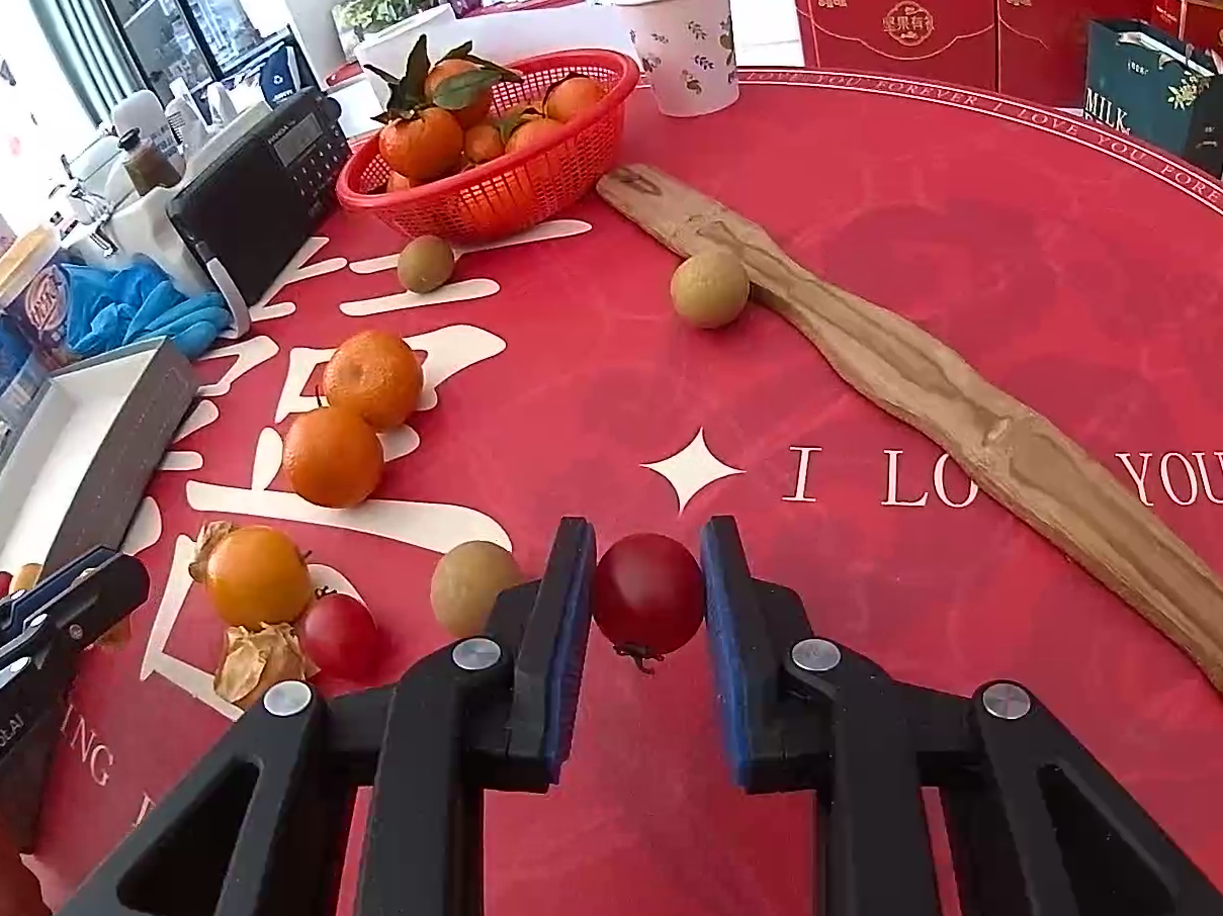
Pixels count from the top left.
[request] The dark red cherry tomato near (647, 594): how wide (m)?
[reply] 0.023 metres
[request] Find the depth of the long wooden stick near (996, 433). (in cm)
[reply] 15.1 centimetres
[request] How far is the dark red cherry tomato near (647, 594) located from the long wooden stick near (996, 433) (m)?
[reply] 0.107 metres
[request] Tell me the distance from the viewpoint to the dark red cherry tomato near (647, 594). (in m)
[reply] 0.107 metres
